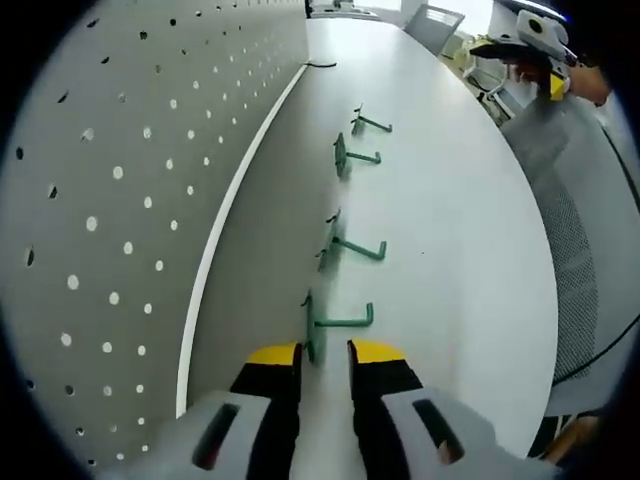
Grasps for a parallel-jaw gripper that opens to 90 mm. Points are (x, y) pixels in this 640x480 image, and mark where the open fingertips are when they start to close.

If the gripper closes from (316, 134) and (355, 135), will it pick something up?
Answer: No

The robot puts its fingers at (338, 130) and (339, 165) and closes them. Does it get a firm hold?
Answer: No

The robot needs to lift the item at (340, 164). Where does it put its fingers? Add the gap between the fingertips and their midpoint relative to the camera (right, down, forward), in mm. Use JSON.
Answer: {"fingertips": [[321, 156], [357, 153]], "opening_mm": 34, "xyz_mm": [16, -83, 182]}

